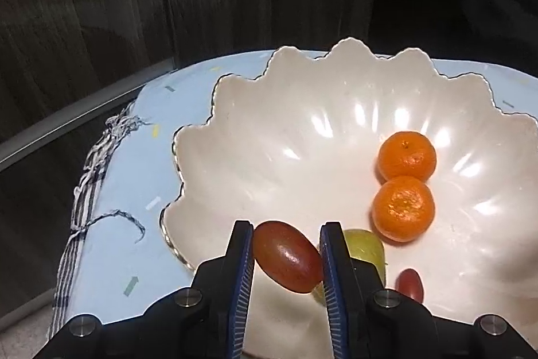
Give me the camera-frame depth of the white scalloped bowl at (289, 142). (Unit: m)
0.284 m

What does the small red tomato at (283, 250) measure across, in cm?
1.8 cm

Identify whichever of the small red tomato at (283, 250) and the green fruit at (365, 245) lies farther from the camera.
the green fruit

